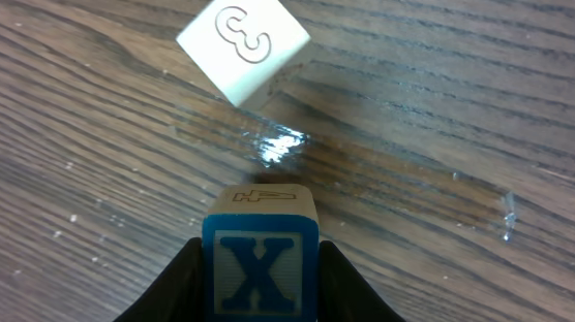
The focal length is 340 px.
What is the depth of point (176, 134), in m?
0.135
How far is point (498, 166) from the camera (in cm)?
11.7
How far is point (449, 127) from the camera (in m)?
0.119
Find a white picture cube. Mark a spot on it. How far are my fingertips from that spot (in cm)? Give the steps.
Where the fingertips would meet: at (270, 257), depth: about 9.5 cm
White picture cube: at (245, 39), depth: about 9.9 cm
Ahead = object depth - fingertip depth = 9.9 - 9.5 = 0.4 cm
Right of the fingertips: about -0.7 cm
Down from the fingertips: about -6.3 cm
Straight-line distance = sqrt(ahead^2 + right^2 + down^2) = sqrt(0.4^2 + (-0.7)^2 + (-6.3)^2) = 6.4 cm
